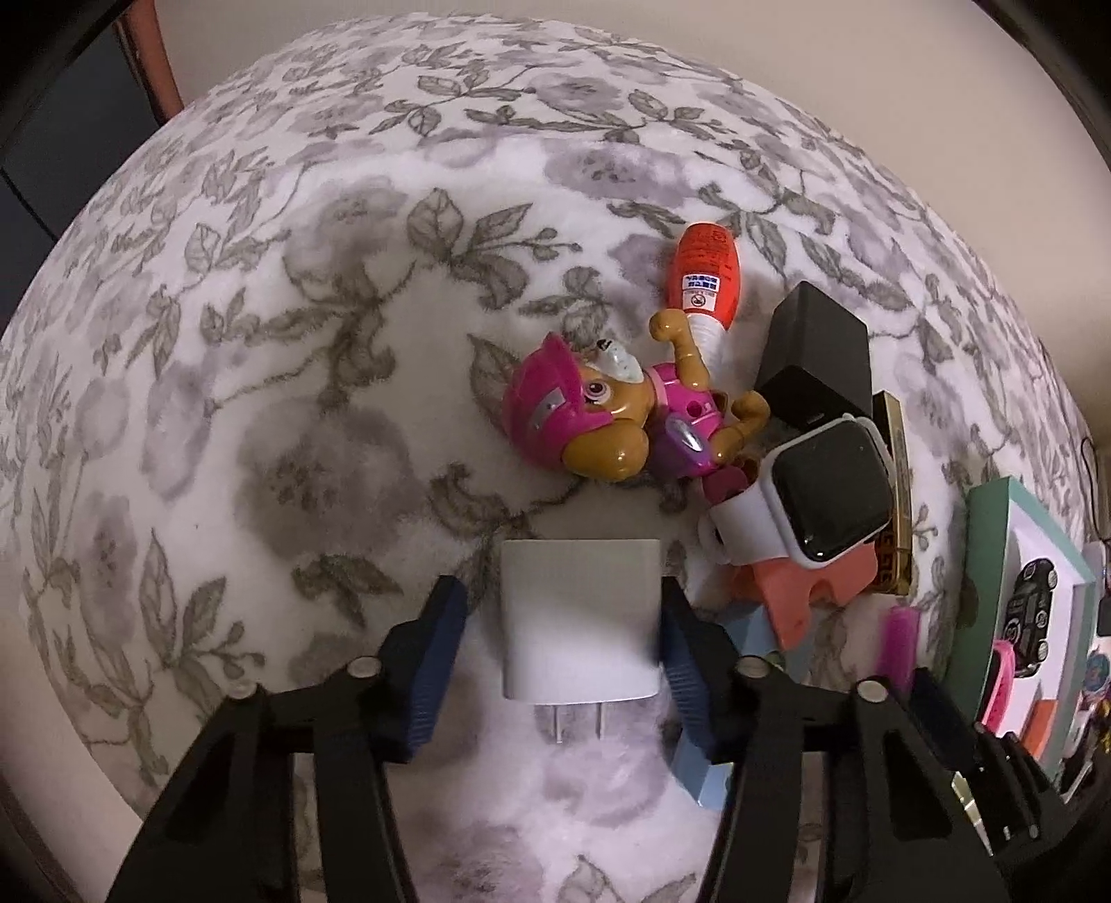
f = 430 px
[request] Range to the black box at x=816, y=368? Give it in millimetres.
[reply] ~121mm
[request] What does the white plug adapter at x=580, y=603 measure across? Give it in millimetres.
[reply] ~39mm
